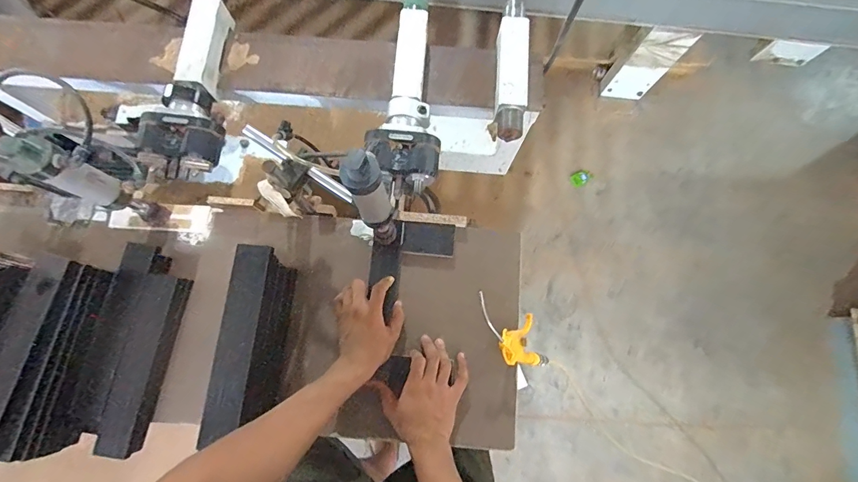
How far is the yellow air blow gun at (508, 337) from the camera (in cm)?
67.0
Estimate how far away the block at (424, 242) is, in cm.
72.0
